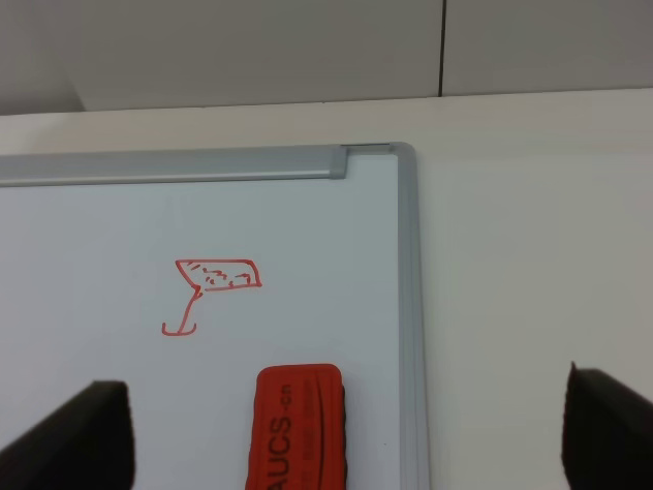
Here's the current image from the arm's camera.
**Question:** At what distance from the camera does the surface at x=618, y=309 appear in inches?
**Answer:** About 18.1 inches.

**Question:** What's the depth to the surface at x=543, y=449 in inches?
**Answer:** Roughly 15.4 inches from the viewpoint.

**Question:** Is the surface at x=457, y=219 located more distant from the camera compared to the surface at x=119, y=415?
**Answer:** yes

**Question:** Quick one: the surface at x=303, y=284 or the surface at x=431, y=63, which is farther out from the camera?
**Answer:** I think the surface at x=431, y=63.

